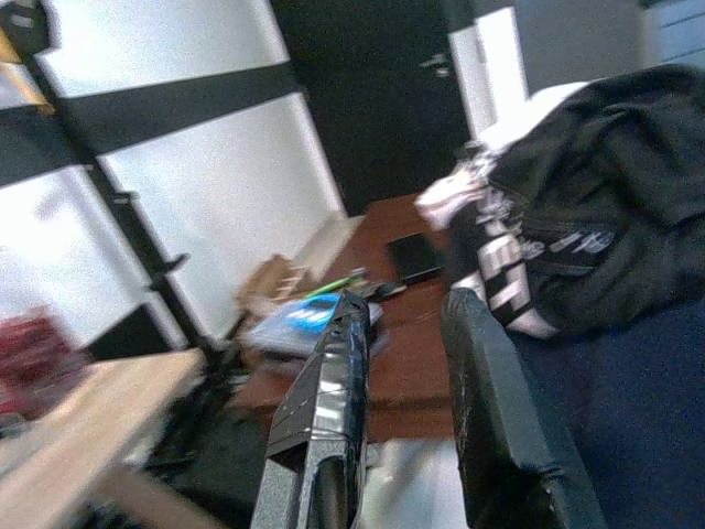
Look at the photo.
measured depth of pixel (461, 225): 40.5 cm
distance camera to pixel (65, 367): 62.4 cm
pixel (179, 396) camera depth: 55.8 cm
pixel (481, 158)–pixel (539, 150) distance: 10.3 cm
